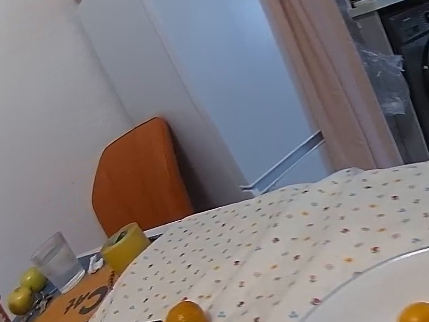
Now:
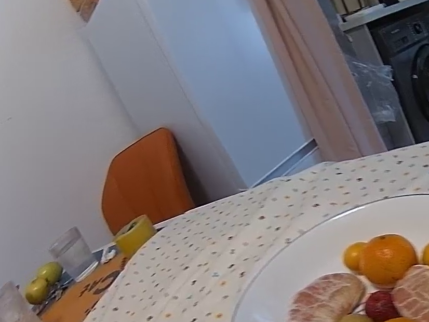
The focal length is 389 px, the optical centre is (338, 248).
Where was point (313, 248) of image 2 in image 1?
[356, 306]
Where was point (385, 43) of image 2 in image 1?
[396, 32]
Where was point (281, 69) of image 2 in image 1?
[287, 56]
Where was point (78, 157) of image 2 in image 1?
[67, 148]
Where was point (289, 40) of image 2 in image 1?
[296, 25]
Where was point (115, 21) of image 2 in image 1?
[108, 2]
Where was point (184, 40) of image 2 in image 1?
[182, 22]
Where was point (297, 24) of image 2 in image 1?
[305, 8]
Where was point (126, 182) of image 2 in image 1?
[118, 174]
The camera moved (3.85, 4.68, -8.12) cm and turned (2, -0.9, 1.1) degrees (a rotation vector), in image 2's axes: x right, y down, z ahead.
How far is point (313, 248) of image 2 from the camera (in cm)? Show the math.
In image 1: (356, 306)
Lens distortion: small
Corrected for the turn = (356, 306) rotated by (-2, 0.9, -1.1) degrees = (364, 320)
Parallax in y = 320 - 248 = 72 px
Pixels from centre = 320 - 248 = 72 px
Depth = (focal length * move down - pixels from centre * move ahead) / parallax = (389 * 4.68 - 72 * (-8.12)) / 72 = (1820.52 - (-584.64)) / 72 = 2405.16 / 72 = 33.4 cm
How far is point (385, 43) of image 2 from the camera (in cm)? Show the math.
In image 1: (396, 32)
Lens distortion: too large to triangulate
Estimated depth: about 149.6 cm
